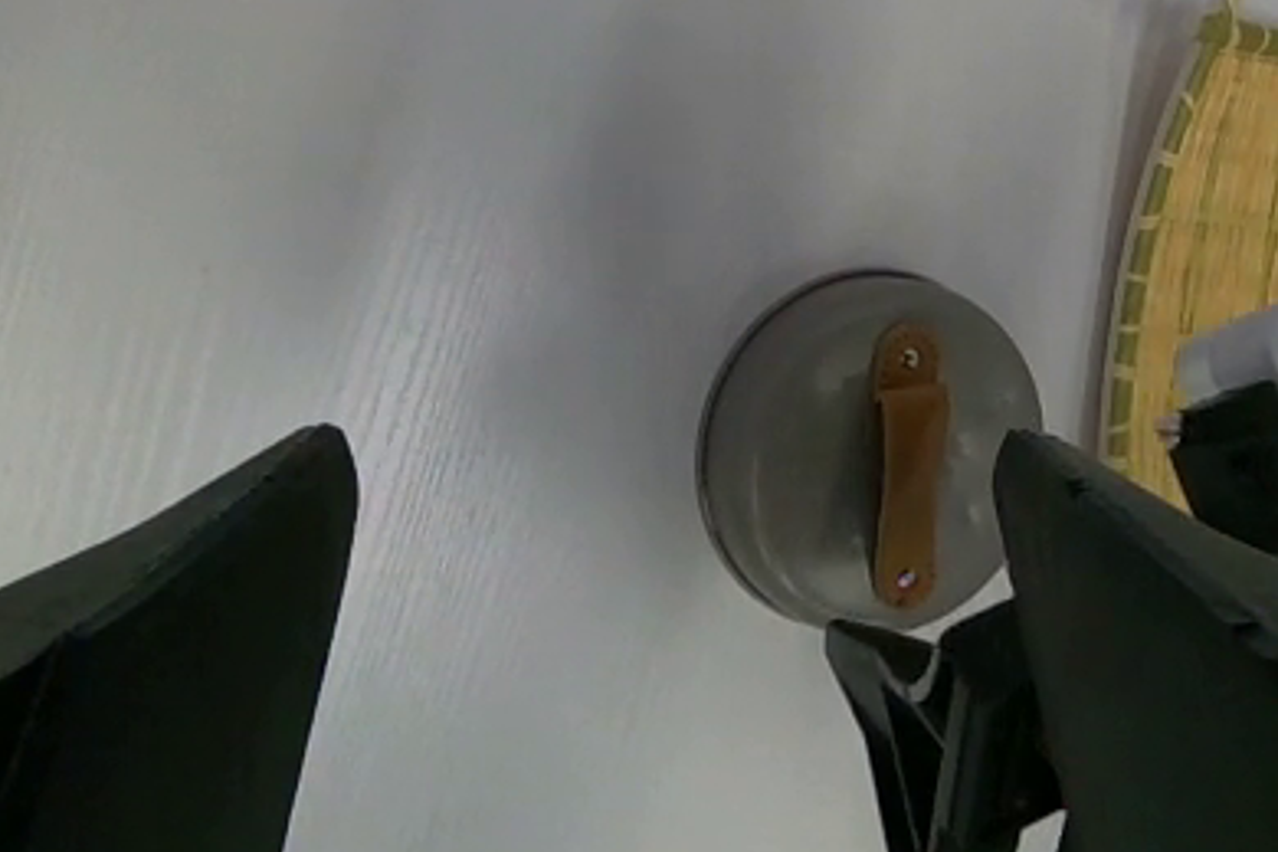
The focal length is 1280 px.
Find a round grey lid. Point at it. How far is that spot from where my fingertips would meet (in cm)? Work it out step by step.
Where the fingertips would meet: pixel (683, 463), depth ≈ 14.9 cm
Round grey lid: pixel (794, 463), depth ≈ 35.7 cm
Ahead = object depth - fingertip depth = 35.7 - 14.9 = 20.8 cm
Right of the fingertips ≈ 2.8 cm
Down from the fingertips ≈ 2.7 cm
Distance = √(ahead² + right² + down²) = √(20.8² + 2.8² + 2.7²) = 21.2 cm
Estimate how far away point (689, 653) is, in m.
0.375
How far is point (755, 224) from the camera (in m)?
0.368
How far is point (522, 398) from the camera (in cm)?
34.8
